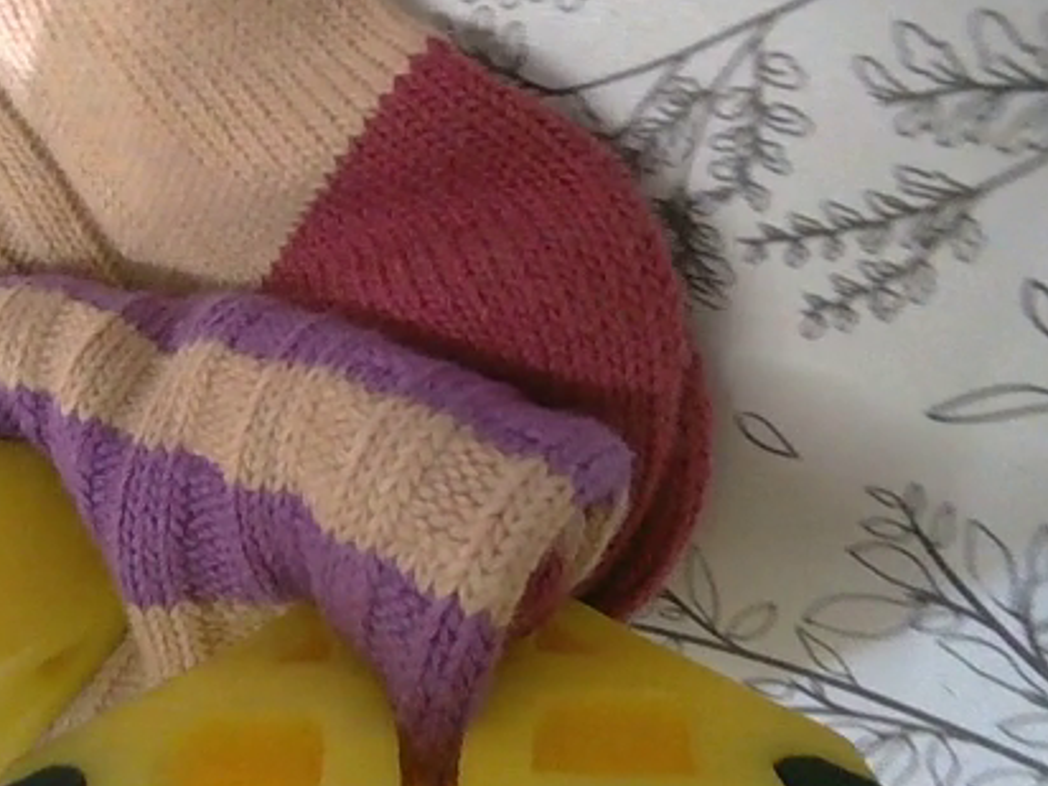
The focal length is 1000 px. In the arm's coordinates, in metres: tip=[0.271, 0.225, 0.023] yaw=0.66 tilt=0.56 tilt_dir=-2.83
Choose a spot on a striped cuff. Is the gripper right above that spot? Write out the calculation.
Striped cuff: at (255, 471)
Where the gripper would land: (495, 573)
Offset right in the picture ≈ -0.010 m
Offset up in the picture ≈ 0.022 m
Picture right, in the arm's axes = (cos(yaw), sin(yaw)) = (cos(0.66), sin(0.66)) = (0.790, 0.613)
Picture up, in the arm's axes = (-sin(yaw), cos(yaw)) = (-0.613, 0.790)
Move = offset right * picture right + offset up * picture up = -0.010 * (0.790, 0.613) + 0.022 * (-0.613, 0.790) = (-0.021, 0.011) m
New position = tip + move = (0.271, 0.225) + (-0.021, 0.011) = (0.250, 0.236) m
Length of the move = sqrt((-0.021)^2 + 0.011^2) = 0.024 m
Lined up (within 0.02 m)? 0.024 >= 0.02, so no
